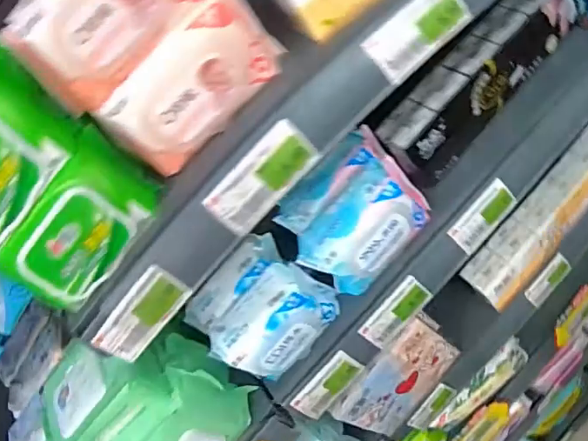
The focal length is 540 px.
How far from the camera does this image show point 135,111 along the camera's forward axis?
343 mm

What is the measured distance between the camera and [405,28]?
1.165 ft

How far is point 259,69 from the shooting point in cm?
36.9

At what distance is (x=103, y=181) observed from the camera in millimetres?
356

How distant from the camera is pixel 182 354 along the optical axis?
537mm

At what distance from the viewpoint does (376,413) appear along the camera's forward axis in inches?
25.04

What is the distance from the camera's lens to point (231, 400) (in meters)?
0.527
